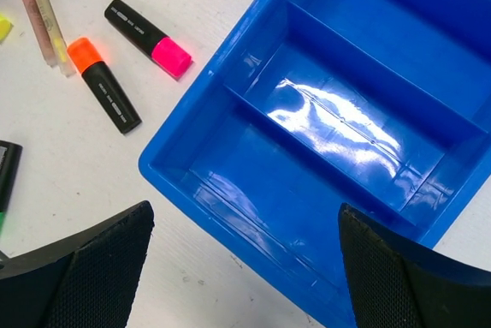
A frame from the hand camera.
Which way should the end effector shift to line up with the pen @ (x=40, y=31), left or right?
left
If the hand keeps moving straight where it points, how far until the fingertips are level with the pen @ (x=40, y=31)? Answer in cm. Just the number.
25
